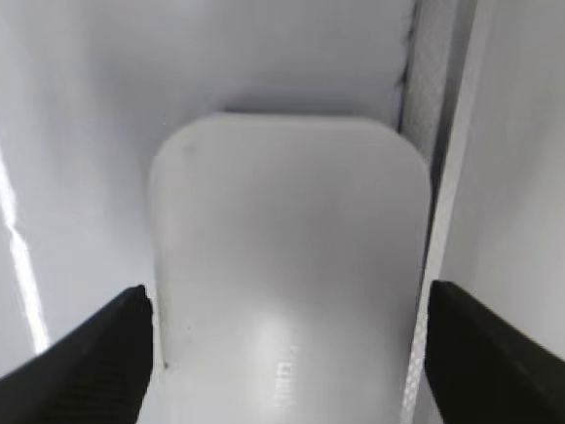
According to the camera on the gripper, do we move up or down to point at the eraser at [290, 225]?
Up
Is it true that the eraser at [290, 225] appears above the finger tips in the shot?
Yes
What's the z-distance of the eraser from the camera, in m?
0.11m
